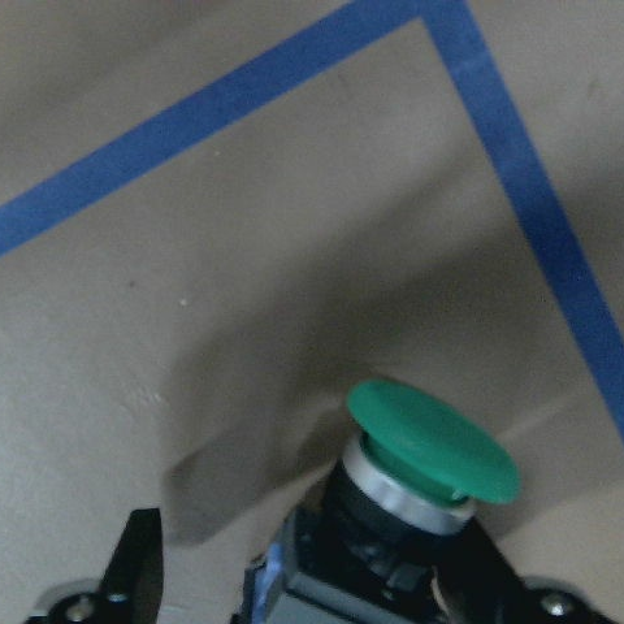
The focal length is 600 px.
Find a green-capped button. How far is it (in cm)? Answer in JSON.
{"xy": [420, 441], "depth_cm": 12.1}
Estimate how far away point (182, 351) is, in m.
0.147
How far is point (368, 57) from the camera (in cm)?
13.4
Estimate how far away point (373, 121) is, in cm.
13.6
